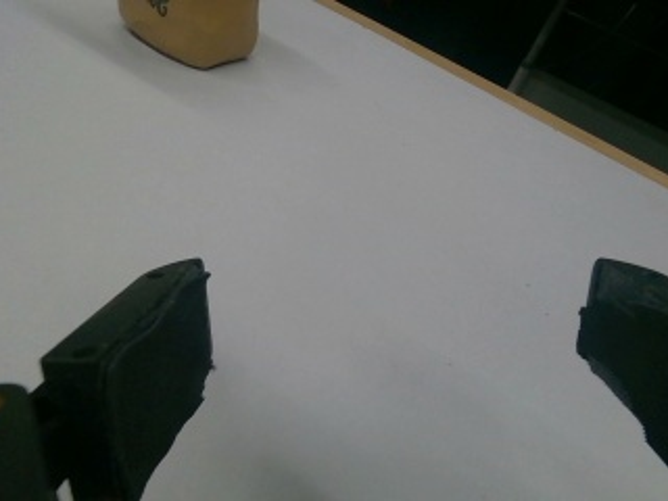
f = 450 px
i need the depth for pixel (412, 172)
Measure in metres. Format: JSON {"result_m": 0.264}
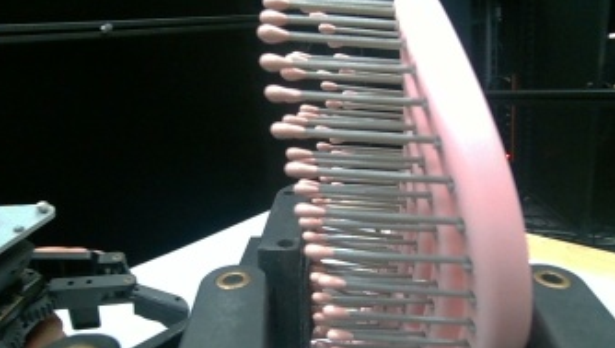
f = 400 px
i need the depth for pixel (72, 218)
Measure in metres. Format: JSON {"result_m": 1.118}
